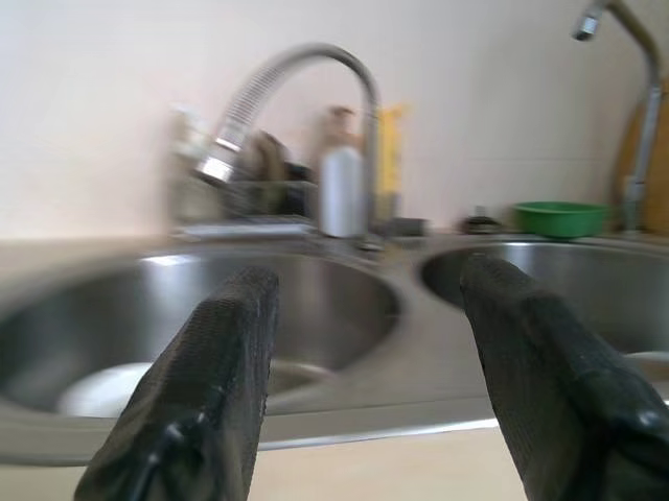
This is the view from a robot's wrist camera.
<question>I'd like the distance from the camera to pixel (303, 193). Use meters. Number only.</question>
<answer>0.577</answer>
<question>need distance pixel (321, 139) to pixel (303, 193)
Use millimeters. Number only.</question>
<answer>97</answer>
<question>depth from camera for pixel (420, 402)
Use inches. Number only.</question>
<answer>8.2</answer>
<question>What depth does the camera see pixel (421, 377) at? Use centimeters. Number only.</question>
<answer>23.5</answer>
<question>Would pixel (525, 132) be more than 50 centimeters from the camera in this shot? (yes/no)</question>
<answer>Yes.</answer>
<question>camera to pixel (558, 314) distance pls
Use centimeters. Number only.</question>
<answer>6.9</answer>
